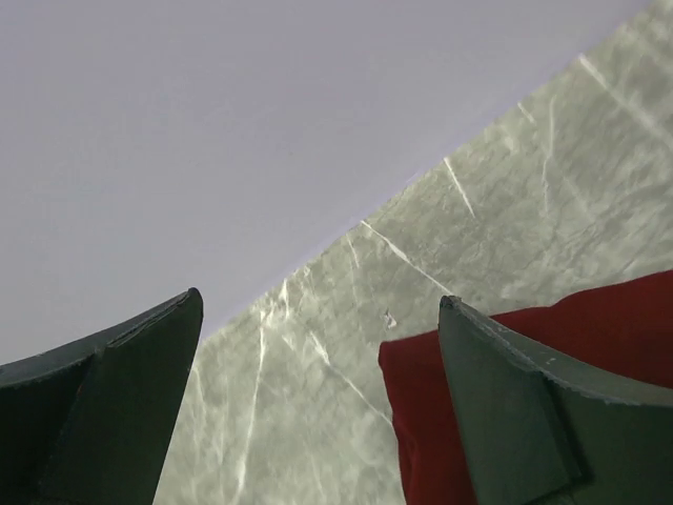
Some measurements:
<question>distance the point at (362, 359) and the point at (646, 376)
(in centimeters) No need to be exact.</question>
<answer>17</answer>
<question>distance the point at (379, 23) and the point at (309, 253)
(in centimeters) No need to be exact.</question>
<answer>19</answer>
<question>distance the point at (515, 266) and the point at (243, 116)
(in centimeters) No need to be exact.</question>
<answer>22</answer>
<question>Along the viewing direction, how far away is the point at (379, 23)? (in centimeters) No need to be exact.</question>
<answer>25</answer>
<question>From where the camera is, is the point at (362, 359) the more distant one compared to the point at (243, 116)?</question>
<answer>Yes</answer>
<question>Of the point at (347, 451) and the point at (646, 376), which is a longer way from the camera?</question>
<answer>point at (347, 451)</answer>
